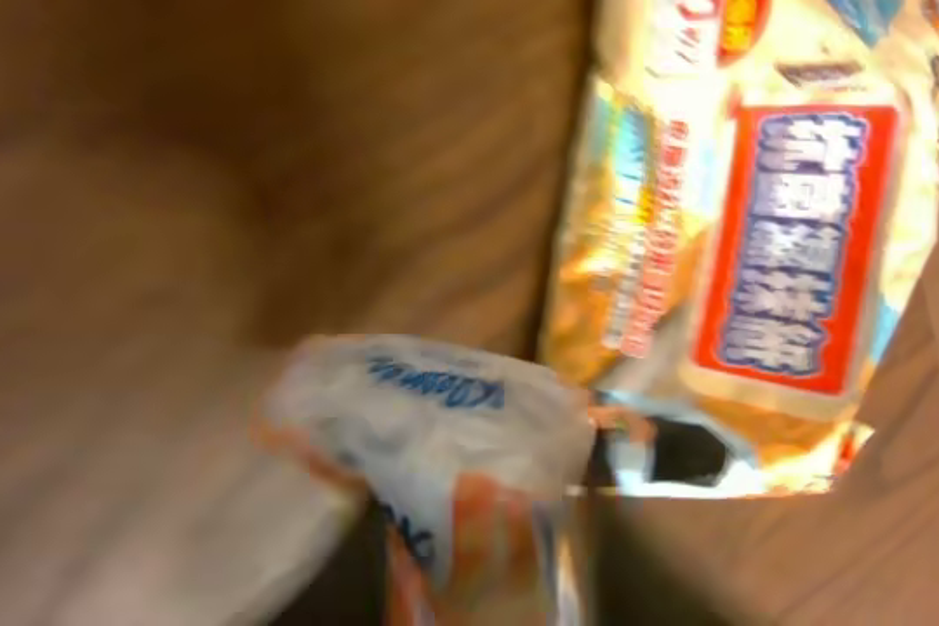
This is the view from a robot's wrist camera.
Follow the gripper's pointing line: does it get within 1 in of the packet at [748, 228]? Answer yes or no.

no

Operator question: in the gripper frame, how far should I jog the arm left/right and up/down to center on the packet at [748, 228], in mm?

right 86 mm, then up 21 mm

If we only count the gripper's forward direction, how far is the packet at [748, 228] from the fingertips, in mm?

100 mm

